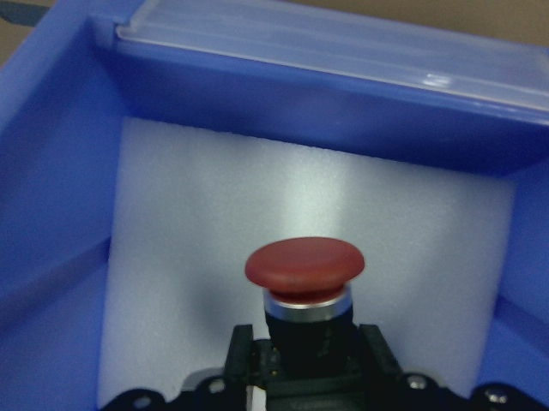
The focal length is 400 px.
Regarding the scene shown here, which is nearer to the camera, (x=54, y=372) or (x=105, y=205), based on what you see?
(x=54, y=372)

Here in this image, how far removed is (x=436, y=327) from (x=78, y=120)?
0.171 m

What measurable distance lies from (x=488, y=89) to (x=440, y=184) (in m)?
0.050

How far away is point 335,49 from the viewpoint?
13.8 centimetres

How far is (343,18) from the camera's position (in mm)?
150

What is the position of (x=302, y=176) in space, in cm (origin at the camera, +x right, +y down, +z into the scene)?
(1.1, -1.3, 17.5)

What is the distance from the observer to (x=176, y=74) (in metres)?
0.137

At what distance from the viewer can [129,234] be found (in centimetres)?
17.5

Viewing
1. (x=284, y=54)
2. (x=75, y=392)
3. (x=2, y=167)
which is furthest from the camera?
(x=75, y=392)

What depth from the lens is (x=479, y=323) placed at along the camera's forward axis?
0.601 feet

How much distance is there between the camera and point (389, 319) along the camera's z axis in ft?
0.601

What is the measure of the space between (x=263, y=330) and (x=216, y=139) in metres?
0.089

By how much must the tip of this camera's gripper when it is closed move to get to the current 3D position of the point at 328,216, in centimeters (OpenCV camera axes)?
(1.2, -5.3, 1.7)

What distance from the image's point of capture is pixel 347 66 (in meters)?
0.133

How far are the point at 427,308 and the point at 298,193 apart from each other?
3.14 inches

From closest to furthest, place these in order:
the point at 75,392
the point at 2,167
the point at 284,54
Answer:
the point at 2,167, the point at 284,54, the point at 75,392

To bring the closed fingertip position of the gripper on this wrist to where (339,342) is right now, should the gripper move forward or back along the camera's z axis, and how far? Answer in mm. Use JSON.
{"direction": "back", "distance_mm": 31}

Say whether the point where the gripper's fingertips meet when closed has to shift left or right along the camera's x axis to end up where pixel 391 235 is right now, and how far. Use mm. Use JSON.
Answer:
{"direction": "right", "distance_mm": 40}

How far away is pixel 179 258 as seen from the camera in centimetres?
17.8

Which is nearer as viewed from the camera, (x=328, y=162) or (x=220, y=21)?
(x=220, y=21)

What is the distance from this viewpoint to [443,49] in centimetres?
14.7

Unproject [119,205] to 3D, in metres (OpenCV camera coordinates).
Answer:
(-0.068, 0.000, 0.172)

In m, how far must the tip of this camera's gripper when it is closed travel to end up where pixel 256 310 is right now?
0.032

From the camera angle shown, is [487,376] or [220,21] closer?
[220,21]

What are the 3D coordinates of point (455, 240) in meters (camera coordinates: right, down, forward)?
(0.080, 0.016, 0.179)

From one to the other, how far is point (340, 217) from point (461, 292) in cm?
6.5

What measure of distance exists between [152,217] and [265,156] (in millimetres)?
56
